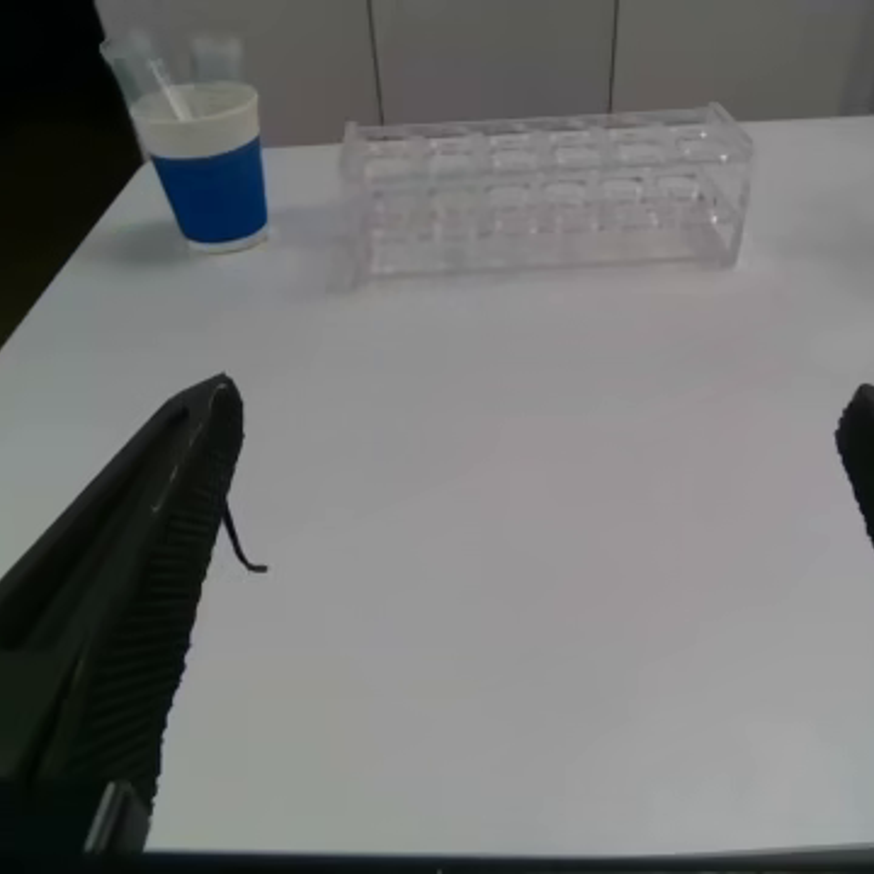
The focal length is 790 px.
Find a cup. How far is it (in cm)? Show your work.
Location: (193, 117)
Endpoints: (148, 157), (256, 112)
Size in pixels = √((256 - 148)² + (157 - 112)²) = 117 px
Real size ≈ 7.2 cm
Depth = focal length · real size / size in pixels = 790 · 7.2 / 117 = 48.6 cm
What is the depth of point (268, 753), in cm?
25.8
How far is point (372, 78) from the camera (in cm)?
130.9
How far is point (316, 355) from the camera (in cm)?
42.6
